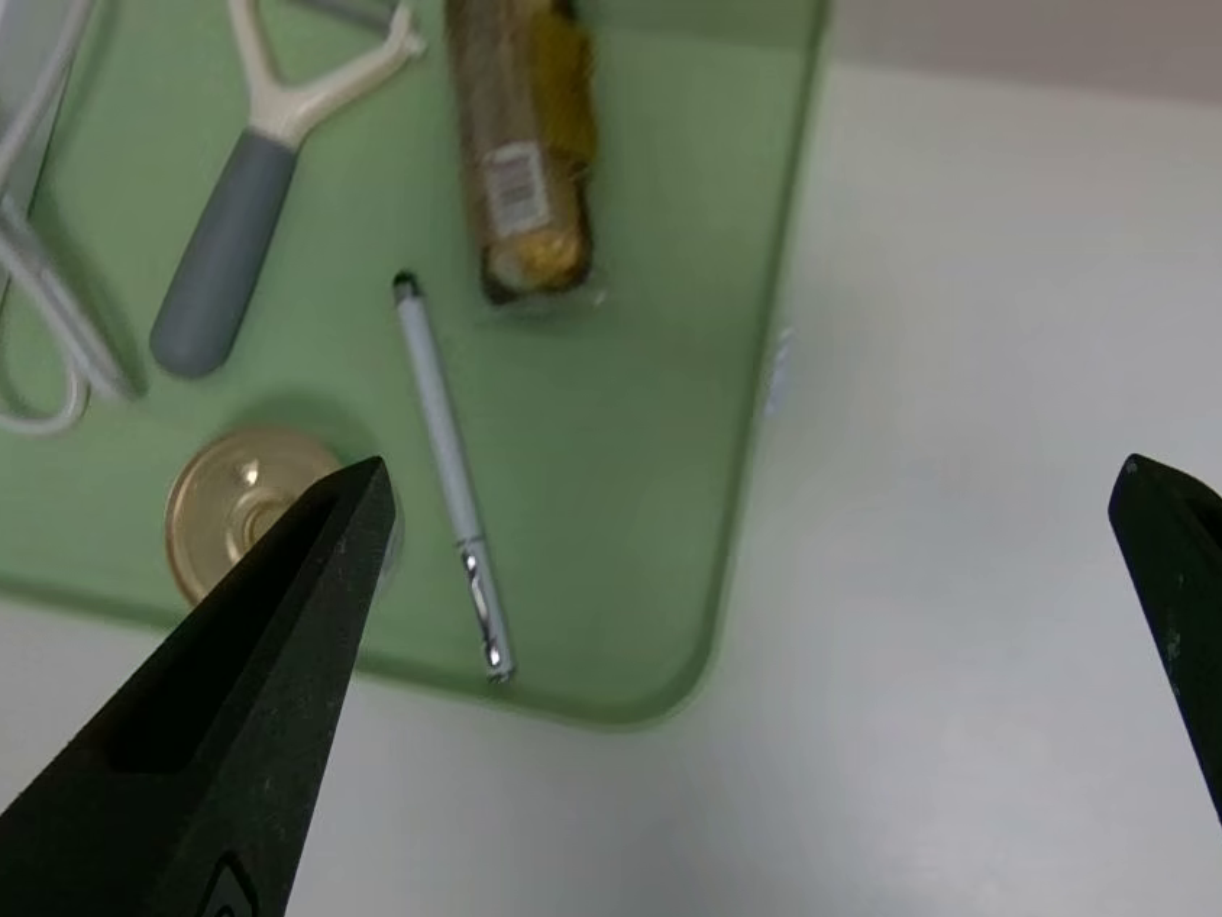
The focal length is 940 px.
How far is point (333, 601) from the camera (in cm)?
9.7
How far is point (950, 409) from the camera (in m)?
0.299
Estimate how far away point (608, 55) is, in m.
0.309
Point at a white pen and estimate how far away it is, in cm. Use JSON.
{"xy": [424, 359], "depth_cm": 31.3}
